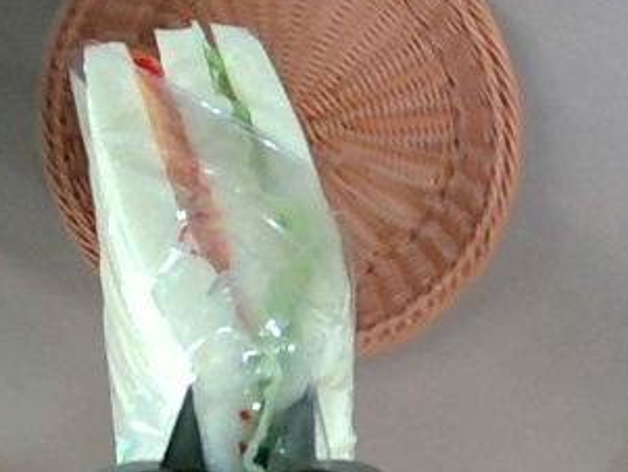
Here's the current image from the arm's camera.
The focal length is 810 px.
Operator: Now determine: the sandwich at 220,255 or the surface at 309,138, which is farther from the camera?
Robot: The surface at 309,138
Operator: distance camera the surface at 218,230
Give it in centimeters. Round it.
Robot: 16 centimeters
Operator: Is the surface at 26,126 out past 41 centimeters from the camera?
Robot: Yes
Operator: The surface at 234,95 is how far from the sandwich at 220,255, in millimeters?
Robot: 56 millimeters
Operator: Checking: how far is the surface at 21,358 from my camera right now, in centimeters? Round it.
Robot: 63 centimeters
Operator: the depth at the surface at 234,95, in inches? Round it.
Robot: 8 inches
